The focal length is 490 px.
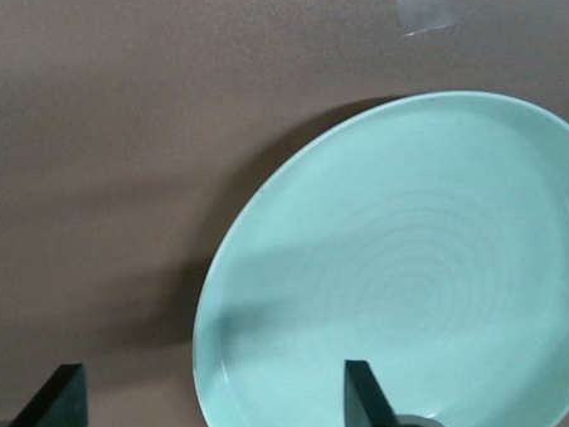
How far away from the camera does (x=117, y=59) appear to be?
0.501ft

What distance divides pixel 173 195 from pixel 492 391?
0.593ft

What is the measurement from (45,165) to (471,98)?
15.2cm

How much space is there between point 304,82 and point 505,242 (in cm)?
11.4

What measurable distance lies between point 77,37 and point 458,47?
0.14m

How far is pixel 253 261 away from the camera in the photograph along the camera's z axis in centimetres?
18.6

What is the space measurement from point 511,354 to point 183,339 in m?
0.15

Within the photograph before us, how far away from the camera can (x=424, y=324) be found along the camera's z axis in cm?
22.0

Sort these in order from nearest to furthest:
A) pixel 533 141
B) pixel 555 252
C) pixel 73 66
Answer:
1. pixel 73 66
2. pixel 533 141
3. pixel 555 252

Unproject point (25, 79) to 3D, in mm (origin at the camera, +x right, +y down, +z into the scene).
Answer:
(-82, -42, 147)

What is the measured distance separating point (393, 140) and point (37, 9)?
12.9 centimetres

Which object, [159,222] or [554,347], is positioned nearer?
[159,222]

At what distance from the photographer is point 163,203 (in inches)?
6.80

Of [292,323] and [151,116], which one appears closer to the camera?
[151,116]

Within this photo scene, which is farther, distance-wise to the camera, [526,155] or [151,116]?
[526,155]

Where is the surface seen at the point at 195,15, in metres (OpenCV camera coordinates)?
(-0.029, -0.065, 0.155)

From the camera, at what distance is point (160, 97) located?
0.16 metres

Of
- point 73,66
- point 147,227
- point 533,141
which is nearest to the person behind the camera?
point 73,66

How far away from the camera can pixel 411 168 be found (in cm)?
19.2

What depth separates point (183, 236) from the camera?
17.9 cm

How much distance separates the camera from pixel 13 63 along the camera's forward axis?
0.474 feet

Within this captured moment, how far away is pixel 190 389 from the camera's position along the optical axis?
202mm

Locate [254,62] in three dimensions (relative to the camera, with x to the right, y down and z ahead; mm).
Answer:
(-10, -52, 165)
